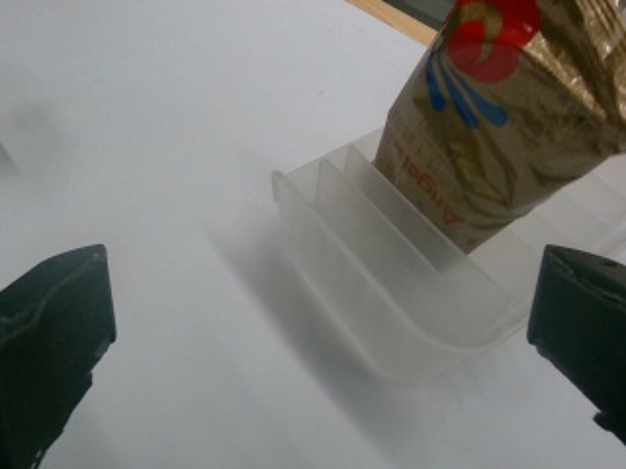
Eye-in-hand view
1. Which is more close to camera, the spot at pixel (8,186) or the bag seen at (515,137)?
Closer: the bag seen at (515,137)
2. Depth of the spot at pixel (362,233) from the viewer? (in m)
0.238 metres, roughly.
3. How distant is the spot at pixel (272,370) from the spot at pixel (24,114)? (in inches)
About 12.1 inches.
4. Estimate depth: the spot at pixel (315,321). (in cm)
It's 26.9 centimetres away.
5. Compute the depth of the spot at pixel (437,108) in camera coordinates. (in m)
Maybe 0.191 metres.
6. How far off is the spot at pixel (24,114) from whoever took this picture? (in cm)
Its depth is about 34.9 centimetres.
